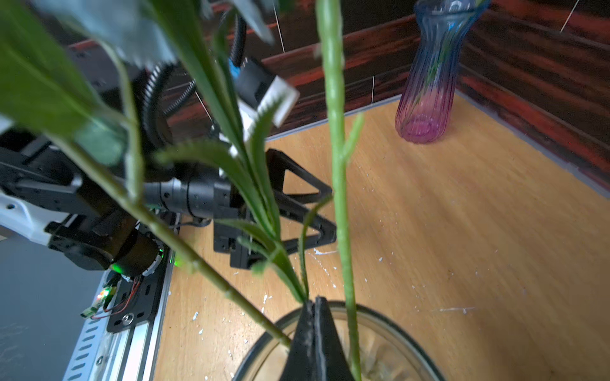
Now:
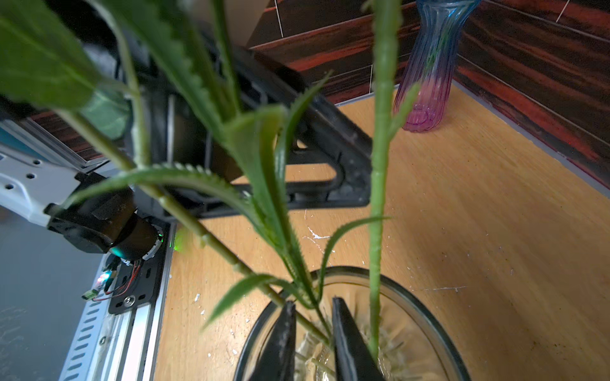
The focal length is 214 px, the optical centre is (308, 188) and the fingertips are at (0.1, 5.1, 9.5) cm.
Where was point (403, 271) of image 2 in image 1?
[408, 290]
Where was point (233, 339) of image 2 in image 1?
[231, 361]
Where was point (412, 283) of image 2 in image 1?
[417, 302]
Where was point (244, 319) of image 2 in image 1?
[242, 340]
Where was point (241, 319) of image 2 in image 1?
[239, 340]
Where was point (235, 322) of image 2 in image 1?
[234, 342]
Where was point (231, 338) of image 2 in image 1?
[229, 360]
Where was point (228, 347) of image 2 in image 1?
[226, 370]
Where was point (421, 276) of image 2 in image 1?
[426, 295]
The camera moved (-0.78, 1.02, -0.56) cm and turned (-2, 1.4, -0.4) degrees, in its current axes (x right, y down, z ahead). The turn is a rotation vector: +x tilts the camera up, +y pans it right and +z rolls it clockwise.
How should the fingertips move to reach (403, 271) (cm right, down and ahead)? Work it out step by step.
Match in image 1: (408, 290)
Lens distortion: small, but non-square pixels can throw off triangulation
Estimated depth: about 30.9 cm
Right of the camera: about 13.8 cm
Down from the camera: about 11.2 cm
From the fingertips = (right, down, depth) - fingertips = (13.8, 11.2, 30.9) - (0.1, 5.1, 9.5) = (13.7, 6.1, 21.4) cm
Between the fingers? no
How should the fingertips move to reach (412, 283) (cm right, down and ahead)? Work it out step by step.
Match in image 1: (417, 302)
Lens distortion: small
Without the rotation = (417, 302) rotated by (2, -1.4, 0.4) degrees = (408, 292)
Parallax in y = 292 - 283 = 9 px, too small to triangulate
Estimated depth: about 29.9 cm
Right of the camera: about 14.6 cm
Down from the camera: about 12.3 cm
From the fingertips = (right, down, depth) - fingertips = (14.6, 12.3, 29.9) - (0.1, 5.1, 9.5) = (14.5, 7.2, 20.4) cm
Between the fingers? no
